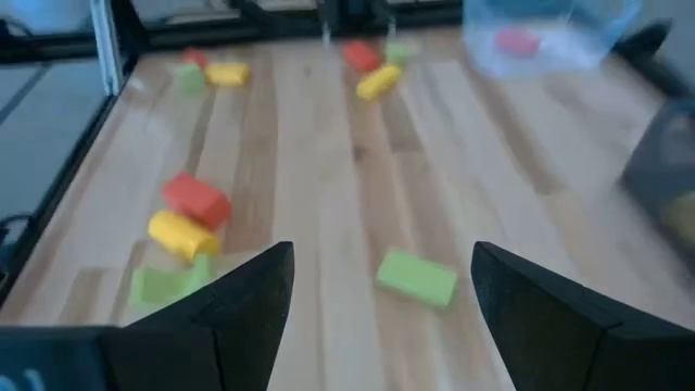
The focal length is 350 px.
Operator: Please check if the red block at (x=191, y=197)'s width goes beyond 7 centimeters. Write 1 for yes and 0 for no.
Robot: 0
Operator: Jaw opening for the yellow block at (x=187, y=239)?
Robot: roughly 3.1 centimeters
Operator: Longest side of the red block at (x=191, y=197) — how long?
Robot: Somewhere around 7.0 centimeters.
Operator: Width across the green block at (x=411, y=275), please.
Robot: It's about 3.2 centimeters across.
